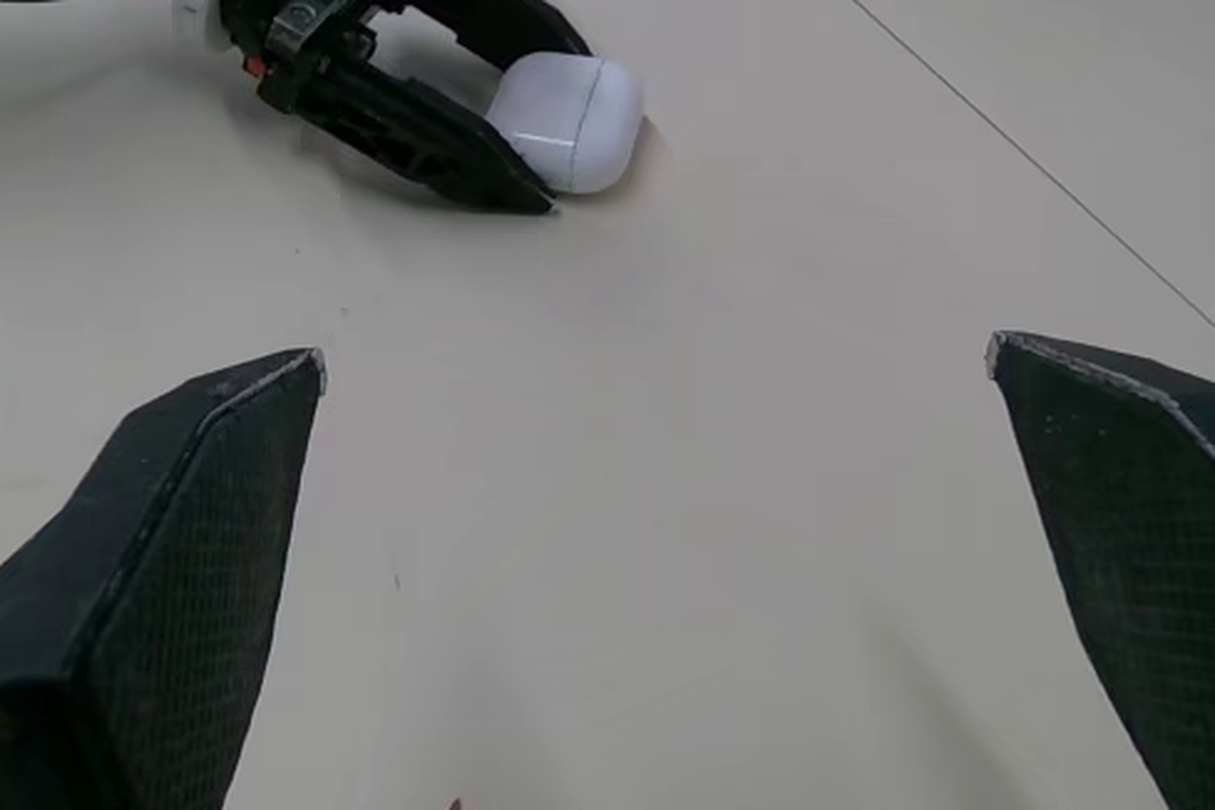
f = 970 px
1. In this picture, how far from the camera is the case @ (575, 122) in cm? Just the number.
30.7
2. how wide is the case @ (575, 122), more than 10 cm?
No.
